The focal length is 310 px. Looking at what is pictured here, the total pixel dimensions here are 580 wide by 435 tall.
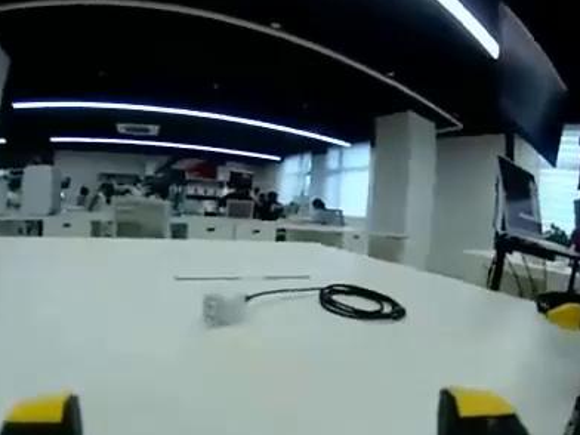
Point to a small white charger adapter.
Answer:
(224, 307)

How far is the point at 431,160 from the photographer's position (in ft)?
14.861

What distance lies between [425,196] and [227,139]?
3.831 metres

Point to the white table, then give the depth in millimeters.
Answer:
(148, 358), 244 millimeters

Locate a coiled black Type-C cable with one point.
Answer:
[360, 302]

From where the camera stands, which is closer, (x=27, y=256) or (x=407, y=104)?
(x=27, y=256)

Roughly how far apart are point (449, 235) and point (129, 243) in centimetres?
482.8

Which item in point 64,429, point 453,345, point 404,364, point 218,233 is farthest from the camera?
point 218,233

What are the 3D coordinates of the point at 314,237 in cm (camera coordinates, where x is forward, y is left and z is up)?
(357.7, -28.1, -22.6)

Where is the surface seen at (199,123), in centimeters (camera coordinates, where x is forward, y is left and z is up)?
(562.2, 169.2, 183.2)

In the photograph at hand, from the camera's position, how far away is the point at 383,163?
15.451ft

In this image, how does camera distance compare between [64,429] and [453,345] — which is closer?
[64,429]

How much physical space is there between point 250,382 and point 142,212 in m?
2.001

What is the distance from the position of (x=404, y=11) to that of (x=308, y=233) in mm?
2655

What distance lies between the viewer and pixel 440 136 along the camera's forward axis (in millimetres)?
4941

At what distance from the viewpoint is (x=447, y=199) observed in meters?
4.723

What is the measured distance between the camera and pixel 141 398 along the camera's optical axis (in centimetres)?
18.0

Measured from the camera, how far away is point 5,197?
1.784m

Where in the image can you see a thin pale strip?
[241, 278]

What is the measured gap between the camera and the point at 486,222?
4131mm

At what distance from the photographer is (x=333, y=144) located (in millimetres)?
6248
